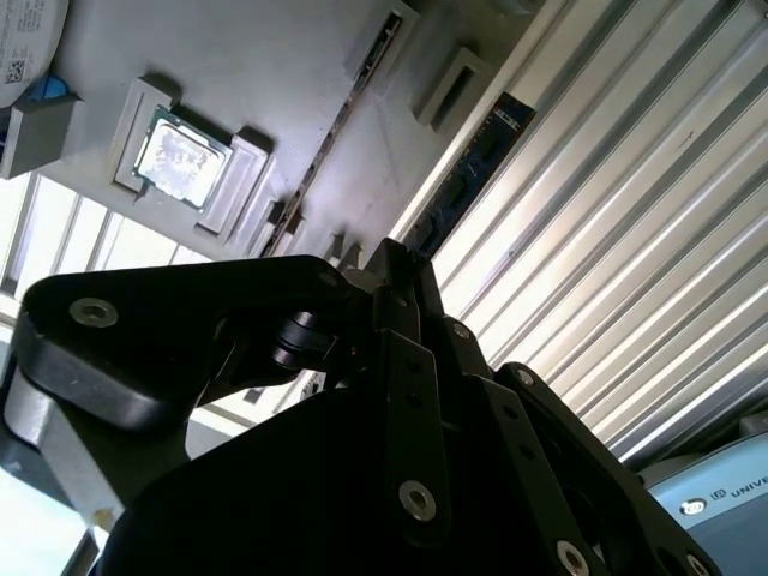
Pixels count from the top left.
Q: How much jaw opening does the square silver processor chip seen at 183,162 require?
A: Best guess: 3.6 centimetres.
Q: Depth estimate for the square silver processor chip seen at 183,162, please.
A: That's 22.0 centimetres.
